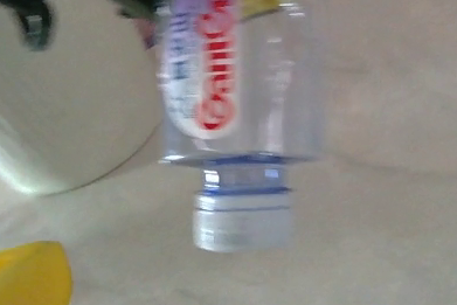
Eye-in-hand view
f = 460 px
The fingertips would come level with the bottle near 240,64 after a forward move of 7 centimeters.
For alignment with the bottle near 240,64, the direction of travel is left.
